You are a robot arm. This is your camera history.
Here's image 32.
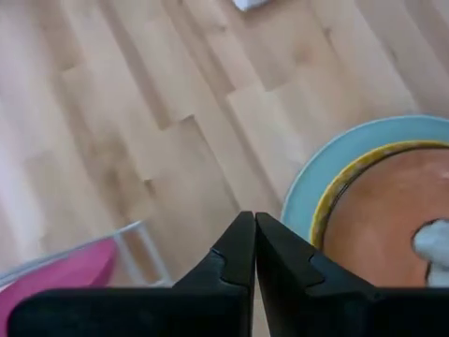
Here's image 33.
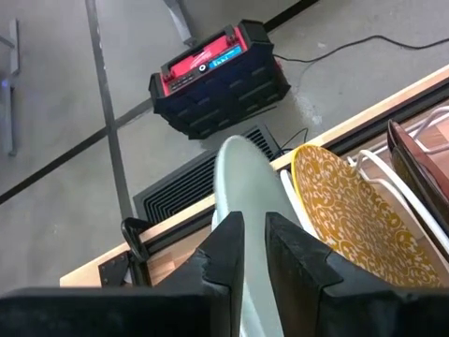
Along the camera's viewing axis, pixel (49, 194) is 74.7 inches out.
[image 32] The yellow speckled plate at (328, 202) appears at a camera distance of 11.9 inches.
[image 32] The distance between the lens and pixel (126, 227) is 14.0 inches.
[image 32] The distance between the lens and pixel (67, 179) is 14.5 inches.
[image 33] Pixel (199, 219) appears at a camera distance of 17.9 inches.
